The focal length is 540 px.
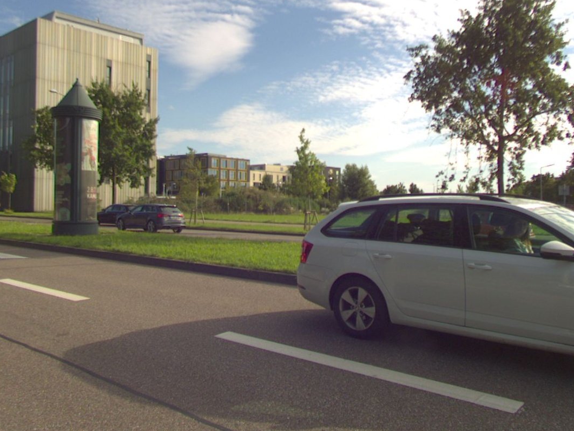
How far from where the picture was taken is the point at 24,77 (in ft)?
222

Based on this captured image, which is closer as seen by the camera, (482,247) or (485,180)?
(482,247)

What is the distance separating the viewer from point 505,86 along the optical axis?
21496 mm

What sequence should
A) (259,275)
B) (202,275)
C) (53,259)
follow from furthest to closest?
1. (53,259)
2. (202,275)
3. (259,275)

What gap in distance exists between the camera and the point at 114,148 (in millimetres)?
40298

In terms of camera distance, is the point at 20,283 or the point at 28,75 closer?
the point at 20,283

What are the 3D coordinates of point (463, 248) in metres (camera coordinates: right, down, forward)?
(1.64, 0.30, 5.08)

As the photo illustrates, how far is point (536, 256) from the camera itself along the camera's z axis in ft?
14.7

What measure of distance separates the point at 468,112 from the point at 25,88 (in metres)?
61.9

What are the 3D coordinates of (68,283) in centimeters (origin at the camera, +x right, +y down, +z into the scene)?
(-387, 117, 955)

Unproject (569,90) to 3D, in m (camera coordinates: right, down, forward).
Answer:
(10.20, -4.40, 19.51)

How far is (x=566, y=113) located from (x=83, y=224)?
17.8m

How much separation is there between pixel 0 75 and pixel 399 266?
266ft

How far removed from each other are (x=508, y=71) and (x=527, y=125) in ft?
9.07

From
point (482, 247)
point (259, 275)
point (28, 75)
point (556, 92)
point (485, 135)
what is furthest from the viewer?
point (28, 75)

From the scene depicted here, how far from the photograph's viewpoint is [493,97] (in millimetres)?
23564

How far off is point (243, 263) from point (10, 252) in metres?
8.73

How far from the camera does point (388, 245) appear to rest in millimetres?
5422

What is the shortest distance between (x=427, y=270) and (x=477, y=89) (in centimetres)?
2155

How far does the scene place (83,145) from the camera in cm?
1820

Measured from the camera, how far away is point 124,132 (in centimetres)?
4085

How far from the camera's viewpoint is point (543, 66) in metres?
19.5

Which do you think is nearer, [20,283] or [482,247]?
[482,247]
